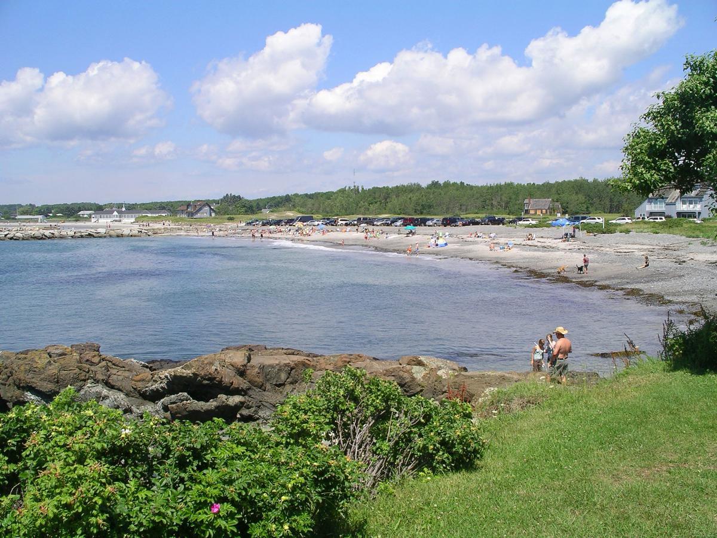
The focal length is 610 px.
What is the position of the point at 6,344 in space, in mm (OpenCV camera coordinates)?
(-14554, 3128, 25328)

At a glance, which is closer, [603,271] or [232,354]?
[232,354]

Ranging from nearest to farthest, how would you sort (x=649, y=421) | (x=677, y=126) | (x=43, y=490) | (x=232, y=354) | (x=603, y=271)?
(x=43, y=490)
(x=649, y=421)
(x=677, y=126)
(x=232, y=354)
(x=603, y=271)

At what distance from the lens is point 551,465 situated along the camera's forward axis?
8023 millimetres

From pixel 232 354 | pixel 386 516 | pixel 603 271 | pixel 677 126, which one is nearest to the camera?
pixel 386 516

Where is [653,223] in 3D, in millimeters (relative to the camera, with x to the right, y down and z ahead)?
(36049, -5515, 74812)

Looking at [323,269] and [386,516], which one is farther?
[323,269]

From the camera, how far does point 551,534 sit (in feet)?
20.1

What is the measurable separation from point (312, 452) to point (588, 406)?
6308mm

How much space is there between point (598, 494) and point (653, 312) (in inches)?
953

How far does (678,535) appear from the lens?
5.92 metres

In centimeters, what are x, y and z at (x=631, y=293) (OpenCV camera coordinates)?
(1520, 138, 3409)

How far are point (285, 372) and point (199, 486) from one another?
1072cm

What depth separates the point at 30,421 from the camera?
6.11m

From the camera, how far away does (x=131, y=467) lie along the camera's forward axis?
5.56 m

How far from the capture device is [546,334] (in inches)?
990

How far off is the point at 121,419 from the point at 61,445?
2.18ft

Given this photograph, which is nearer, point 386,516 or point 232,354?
point 386,516

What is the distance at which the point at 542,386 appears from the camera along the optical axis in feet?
41.1

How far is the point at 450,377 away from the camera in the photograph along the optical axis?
48.5ft

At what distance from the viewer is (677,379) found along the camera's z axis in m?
11.6

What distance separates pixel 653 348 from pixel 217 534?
19.5m

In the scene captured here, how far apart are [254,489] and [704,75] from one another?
1170 cm
